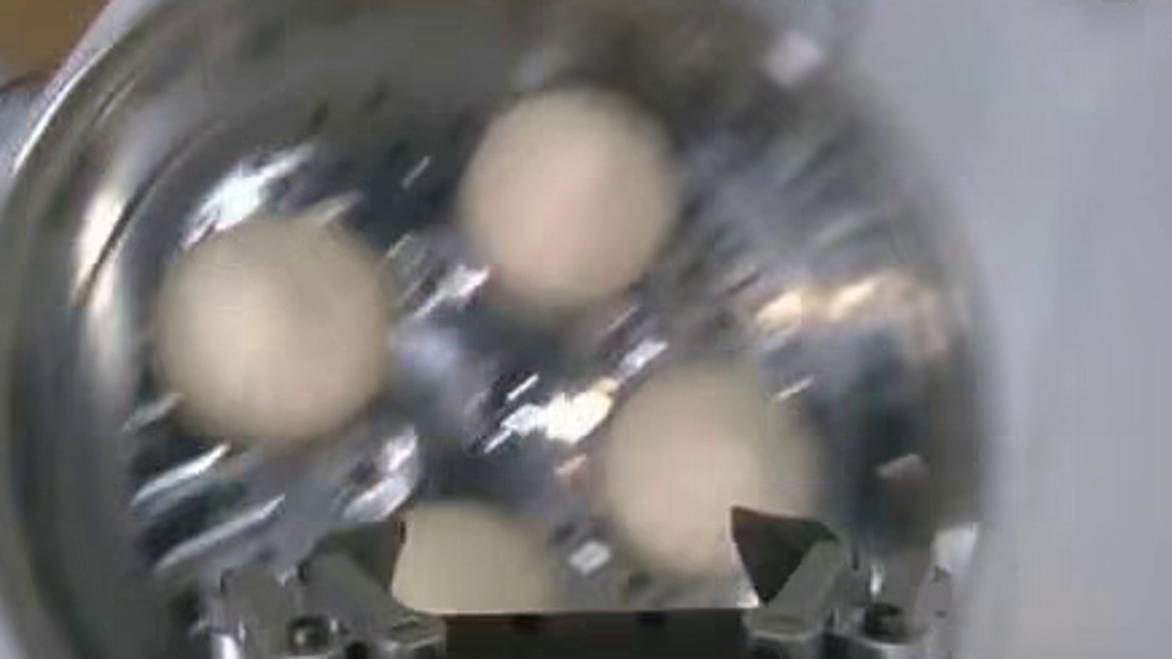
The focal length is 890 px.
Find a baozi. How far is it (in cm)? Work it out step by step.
Location: (568, 197)
Edges: (500, 279), (638, 113)
Apparent span = √((638 - 500)² + (279 - 113)²) = 216 px
Actual span ≈ 8.2 cm
Depth = focal length · actual span / apparent span = 890 · 8.2 / 216 = 33.8 cm
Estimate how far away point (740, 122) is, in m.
0.34
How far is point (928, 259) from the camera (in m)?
0.29
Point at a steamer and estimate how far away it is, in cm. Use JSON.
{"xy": [6, 375], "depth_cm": 22.8}
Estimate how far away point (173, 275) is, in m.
0.27
